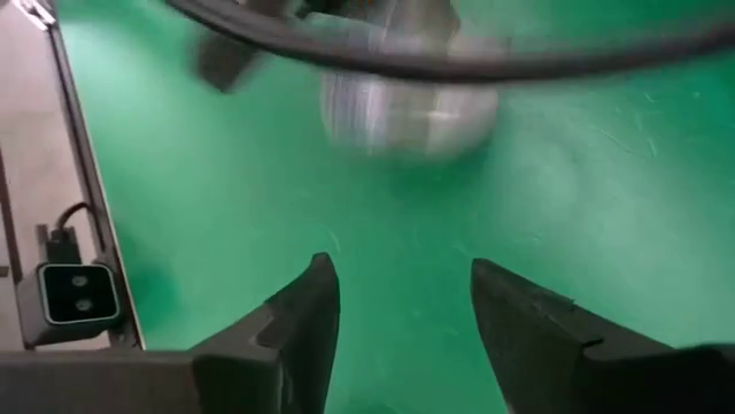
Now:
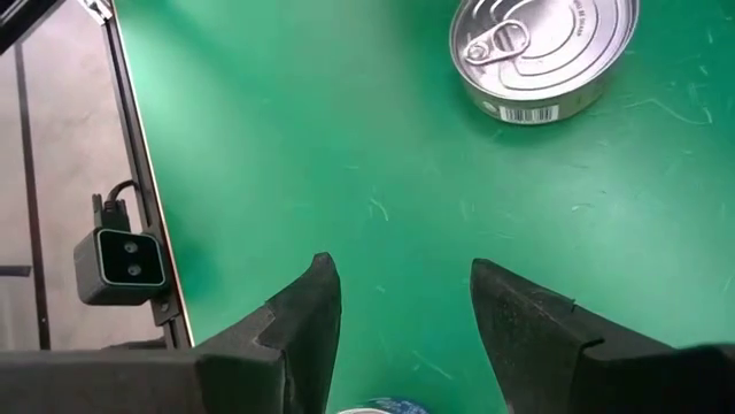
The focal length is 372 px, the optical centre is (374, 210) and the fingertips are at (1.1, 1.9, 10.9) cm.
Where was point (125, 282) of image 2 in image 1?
[73, 319]
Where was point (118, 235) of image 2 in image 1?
[65, 269]
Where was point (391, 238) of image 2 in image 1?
[345, 269]
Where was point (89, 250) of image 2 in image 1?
[31, 289]
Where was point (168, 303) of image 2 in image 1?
[124, 333]
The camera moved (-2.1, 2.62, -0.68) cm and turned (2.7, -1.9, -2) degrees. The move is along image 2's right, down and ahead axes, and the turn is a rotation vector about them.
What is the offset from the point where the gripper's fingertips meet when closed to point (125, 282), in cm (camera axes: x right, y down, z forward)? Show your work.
Same point in image 1: (73, 319)
Lens distortion: small
Without the rotation = (73, 319) rotated by (-2.7, 1.9, 2) degrees = (85, 325)
Parallax in y = 325 − 282 = 43 px
Pixels from centre = 325 − 210 = 115 px
Depth = (focal length × move down − pixels from centre × move ahead) ÷ parallax = (372 × 2.62 − 115 × (-0.68)) ÷ 43 = (974.64 − (-78.2)) ÷ 43 = 1052.84 ÷ 43 = 24.5 cm
Right of the camera ≈ -16.6 cm
Down from the camera ≈ 4.8 cm
Offset = (right, down, depth) − fingertips = (-16.6, 4.8, 24.5) − (1.1, 1.9, 10.9) = (-17.7, 2.9, 13.6) cm
Between the fingers? no
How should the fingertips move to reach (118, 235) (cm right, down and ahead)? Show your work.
Same point in image 1: (65, 269)
Lens distortion: small
Without the rotation = (65, 269) rotated by (-2.7, 1.9, 2) degrees = (81, 275)
Parallax in y = 275 − 235 = 40 px
Pixels from centre = 275 − 210 = 65 px
Depth = (focal length × move down − pixels from centre × move ahead) ÷ parallax = (372 × 2.62 − 65 × (-0.68)) ÷ 40 = (974.64 − (-44.2)) ÷ 40 = 1018.84 ÷ 40 = 25.5 cm
Right of the camera ≈ -17.8 cm
Down from the camera ≈ 1.7 cm
Offset = (right, down, depth) − fingertips = (-17.8, 1.7, 25.5) − (1.1, 1.9, 10.9) = (-18.9, -0.2, 14.6) cm
Between the fingers? no
